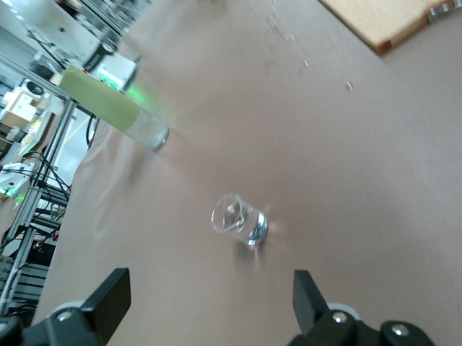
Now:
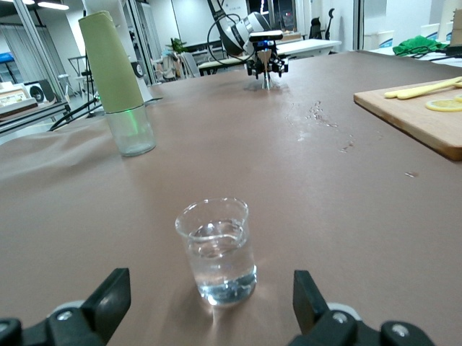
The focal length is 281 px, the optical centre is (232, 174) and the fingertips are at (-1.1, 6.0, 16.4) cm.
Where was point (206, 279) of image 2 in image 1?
[242, 237]
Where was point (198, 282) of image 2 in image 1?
[240, 239]
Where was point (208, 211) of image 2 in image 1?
[223, 207]
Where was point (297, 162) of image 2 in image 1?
[272, 105]
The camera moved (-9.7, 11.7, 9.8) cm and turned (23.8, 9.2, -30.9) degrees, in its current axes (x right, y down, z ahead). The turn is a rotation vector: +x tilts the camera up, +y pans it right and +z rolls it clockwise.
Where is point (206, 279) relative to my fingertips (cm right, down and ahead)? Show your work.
In image 1: (242, 237)
Lens distortion: small
With the camera's turn undone = (242, 237) rotated by (-23.8, -9.2, 30.9) degrees = (118, 359)
Shift in x = 118 - 206 = -88 px
Pixels from centre = 118 - 232 = -114 px
Depth = (focal length * move right - pixels from centre * move ahead) / shift = (281 * (-9.7) - (-114) * 9.8) / (-88) = (-2725.7 - (-1117.2)) / (-88) = -1608.5 / (-88) = 18.3 cm
Right of the camera = (x - centre x) * depth / focal length = (206 - 232) * 18.3 / 281 = -1.7 cm
Down from the camera = (y - centre y) * depth / focal length = (279 - 174) * 18.3 / 281 = 6.8 cm
From the fingertips = (right, down, depth) - fingertips = (-1.7, 6.8, 18.3) - (-1.1, 6.0, 16.4) = (-0.6, 0.8, 1.9) cm
Would closing now pinch that exact spot? no
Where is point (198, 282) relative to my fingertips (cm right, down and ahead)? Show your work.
In image 1: (240, 239)
Lens distortion: small
With the camera's turn undone = (240, 239) rotated by (-23.8, -9.2, 30.9) degrees = (114, 360)
Shift in x = 114 - 198 = -84 px
Pixels from centre = 114 - 232 = -118 px
Depth = (focal length * move right - pixels from centre * move ahead) / shift = (281 * (-9.7) - (-118) * 9.8) / (-84) = (-2725.7 - (-1156.4)) / (-84) = -1569.3 / (-84) = 18.7 cm
Right of the camera = (x - centre x) * depth / focal length = (198 - 232) * 18.7 / 281 = -2.3 cm
Down from the camera = (y - centre y) * depth / focal length = (282 - 174) * 18.7 / 281 = 7.2 cm
From the fingertips = (right, down, depth) - fingertips = (-2.3, 7.2, 18.7) - (-1.1, 6.0, 16.4) = (-1.2, 1.2, 2.3) cm
Would closing now pinch that exact spot? no
